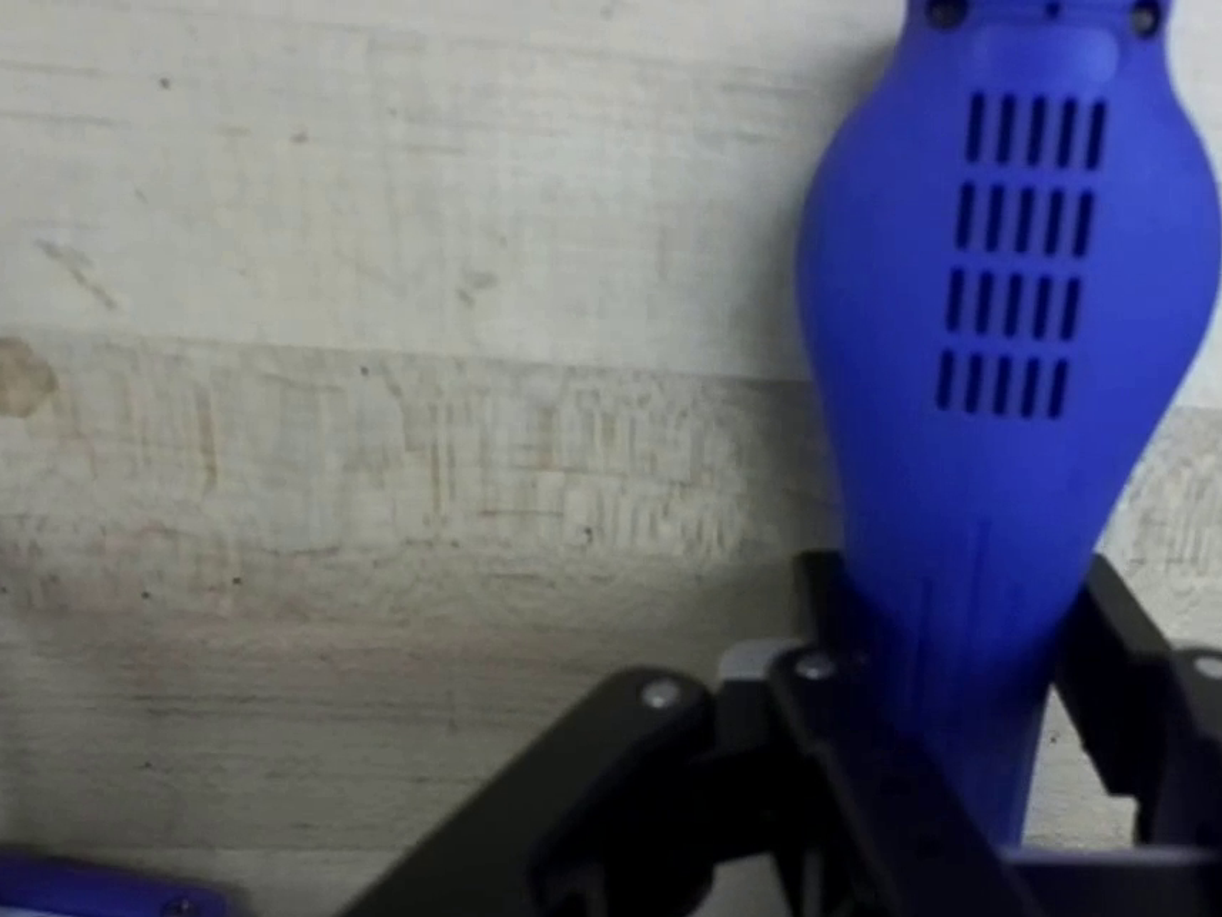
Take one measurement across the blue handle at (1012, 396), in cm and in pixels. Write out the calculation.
Physical size ≈ 4.8 cm
Edges: (801, 319), (1144, 445)
Size in the image = √((1144 - 801)² + (445 - 319)²) = 365 px
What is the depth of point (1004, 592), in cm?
14.2
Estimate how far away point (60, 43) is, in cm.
14.6
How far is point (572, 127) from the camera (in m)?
0.156
